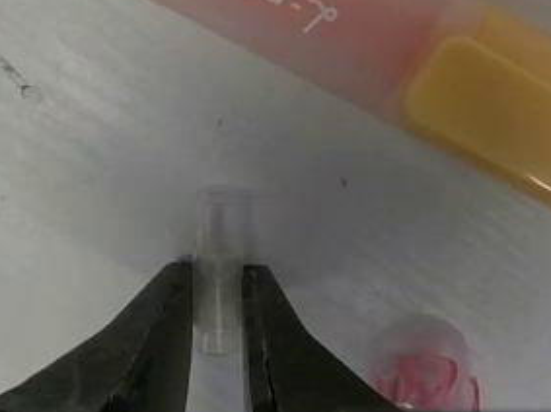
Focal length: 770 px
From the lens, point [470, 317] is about 15.3 centimetres away.
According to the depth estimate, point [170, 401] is 11.2 centimetres from the camera.
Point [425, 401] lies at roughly 15.2 centimetres from the camera.
